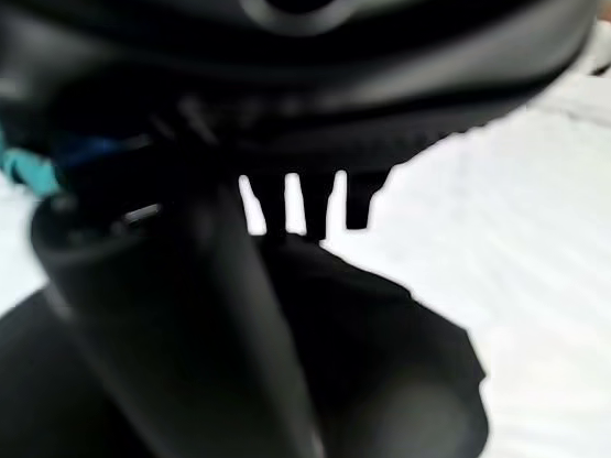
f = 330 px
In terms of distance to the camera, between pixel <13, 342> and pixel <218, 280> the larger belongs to pixel <13, 342>.
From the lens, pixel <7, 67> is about 54 mm away.
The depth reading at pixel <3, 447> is 87 mm.
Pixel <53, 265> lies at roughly 58 mm from the camera.
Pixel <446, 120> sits 63 mm from the camera.
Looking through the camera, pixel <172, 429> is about 67 mm away.
